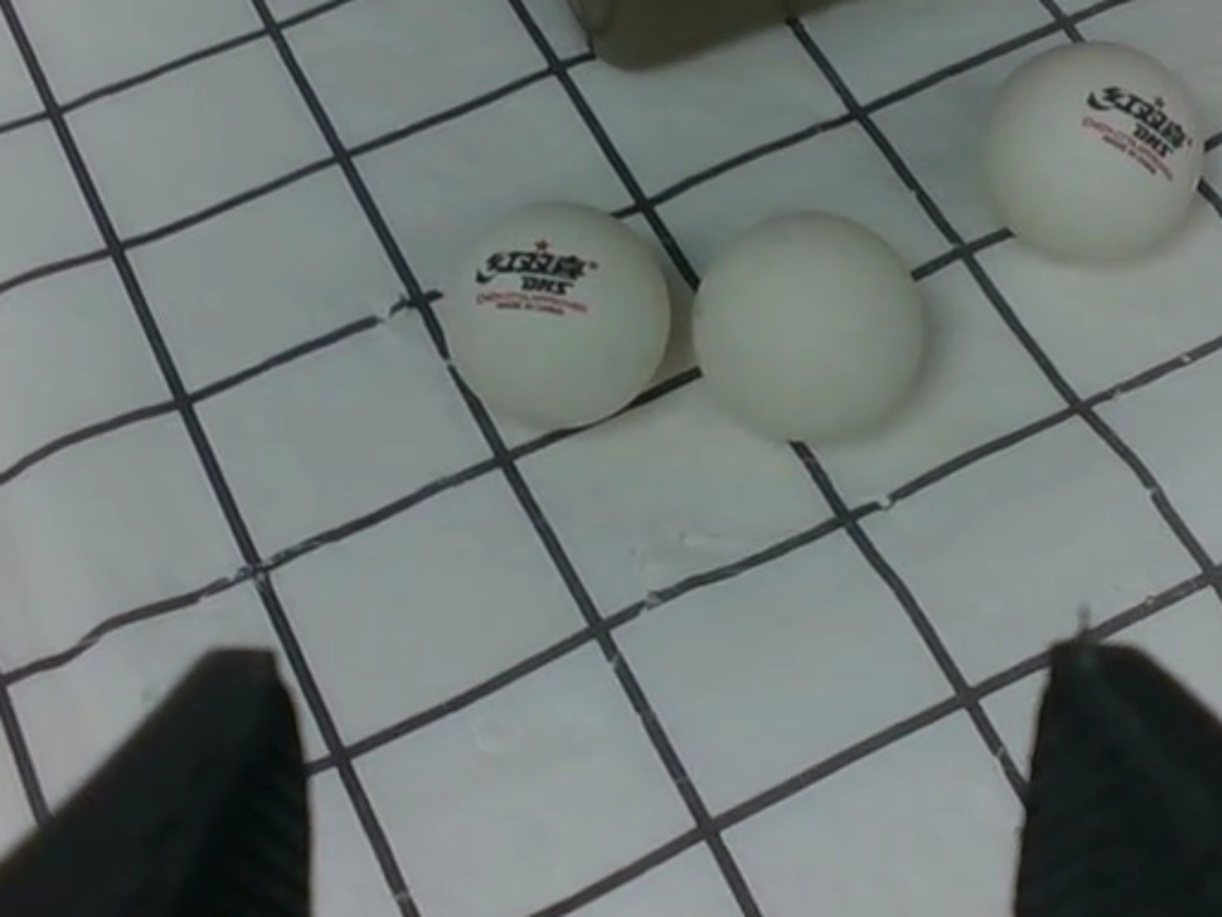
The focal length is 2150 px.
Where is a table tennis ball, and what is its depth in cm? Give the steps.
Position in the image: (803, 309)
Endpoints: (695, 327), (924, 327)
Span in pixels = 924 - 695 = 229 px
Physical span: about 3.9 cm
Depth = focal length * physical span / span in pixels = 2150 * 3.9 / 229 = 36.6 cm
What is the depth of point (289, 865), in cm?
11.2
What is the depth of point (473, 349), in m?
0.37
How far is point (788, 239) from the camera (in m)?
0.36
